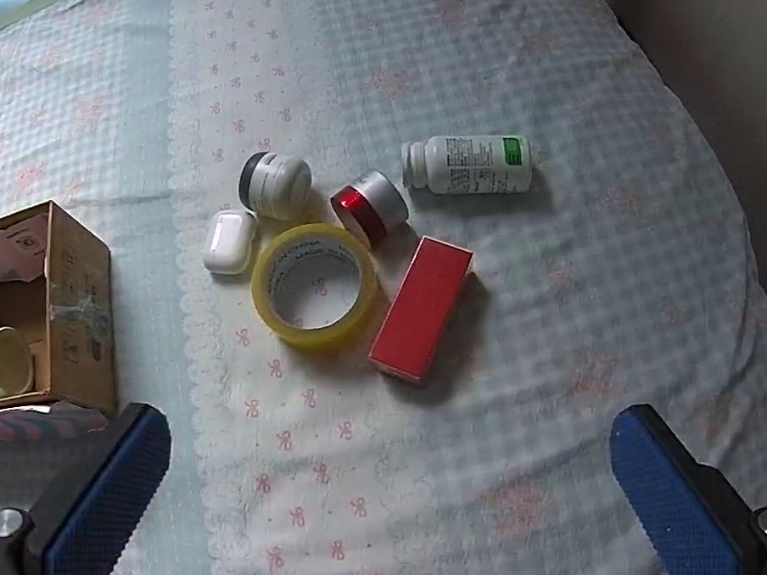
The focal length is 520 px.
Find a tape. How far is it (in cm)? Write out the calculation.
Position in the image: (308, 265)
Endpoints: (270, 329), (358, 241)
Size in the image = sqrt((358 - 270)^2 + (329 - 241)^2) = 124 px
True size: about 9.4 cm
Distance = focal length * true size / size in the image = 520 * 9.4 / 124 = 39.4 cm
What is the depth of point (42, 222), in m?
0.384
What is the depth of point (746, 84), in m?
0.499
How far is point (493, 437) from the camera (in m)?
0.361
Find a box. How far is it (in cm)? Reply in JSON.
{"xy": [35, 265], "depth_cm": 42.7}
